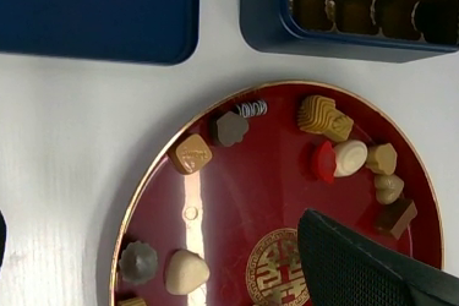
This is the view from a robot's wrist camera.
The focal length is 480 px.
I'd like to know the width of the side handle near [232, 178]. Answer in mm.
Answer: no side handle in view
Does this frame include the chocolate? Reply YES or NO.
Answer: YES
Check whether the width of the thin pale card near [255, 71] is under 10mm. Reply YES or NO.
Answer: not found
